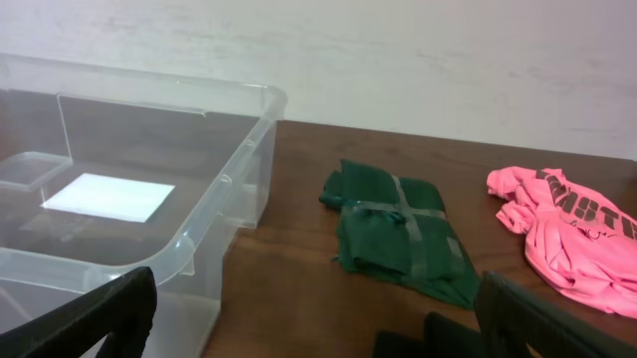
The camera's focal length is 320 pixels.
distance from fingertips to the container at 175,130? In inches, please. Around 15 in
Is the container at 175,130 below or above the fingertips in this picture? Above
